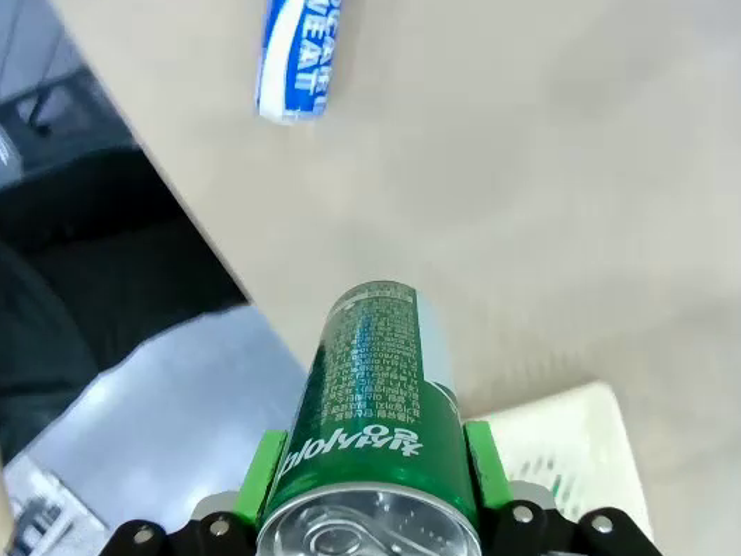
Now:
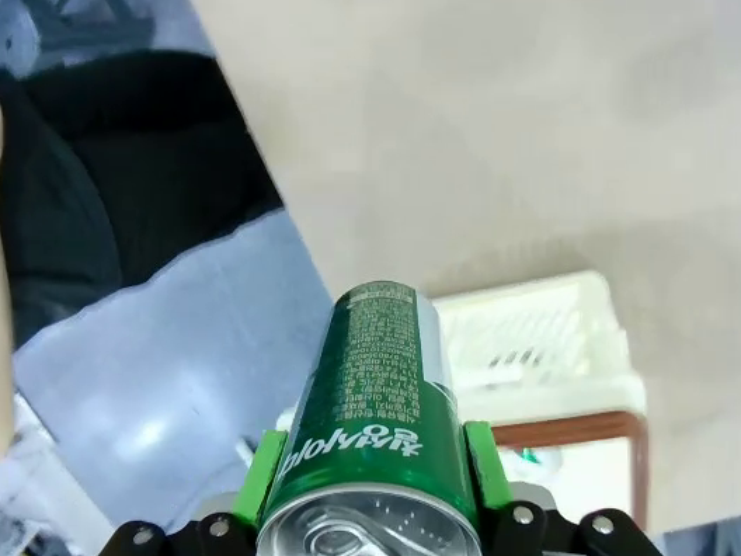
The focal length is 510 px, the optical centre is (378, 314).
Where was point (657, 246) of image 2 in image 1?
[658, 347]
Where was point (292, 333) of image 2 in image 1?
hidden
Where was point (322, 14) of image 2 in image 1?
[291, 172]
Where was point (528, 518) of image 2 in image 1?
on the gripper
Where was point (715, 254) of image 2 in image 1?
[716, 342]
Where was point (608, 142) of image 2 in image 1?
[598, 261]
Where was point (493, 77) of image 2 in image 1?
[474, 217]
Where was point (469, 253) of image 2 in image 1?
[476, 381]
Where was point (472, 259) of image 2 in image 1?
[479, 386]
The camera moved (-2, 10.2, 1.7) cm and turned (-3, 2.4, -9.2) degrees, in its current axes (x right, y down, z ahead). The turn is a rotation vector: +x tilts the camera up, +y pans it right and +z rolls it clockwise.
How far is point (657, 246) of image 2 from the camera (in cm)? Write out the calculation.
In image 1: (658, 347)
Lens distortion: too large to triangulate
Depth by eye ~ 38.9 cm
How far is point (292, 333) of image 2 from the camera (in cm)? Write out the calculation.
In image 1: hidden, so can't triangulate
Depth by eye ~ 161.7 cm
